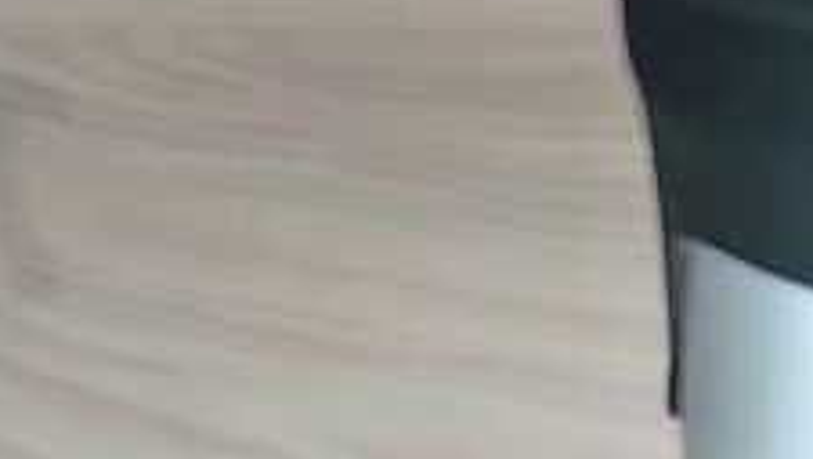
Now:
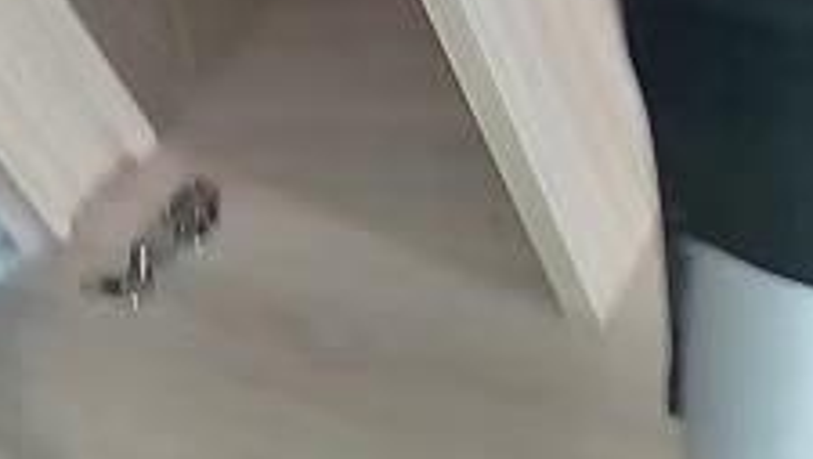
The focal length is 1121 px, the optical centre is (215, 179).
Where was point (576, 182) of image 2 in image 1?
out of view
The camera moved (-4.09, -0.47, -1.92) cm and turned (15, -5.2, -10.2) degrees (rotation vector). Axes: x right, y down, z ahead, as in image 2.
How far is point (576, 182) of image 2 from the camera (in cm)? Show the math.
Match in image 1: out of view, so can't triangulate
Depth by eye ~ 47.5 cm
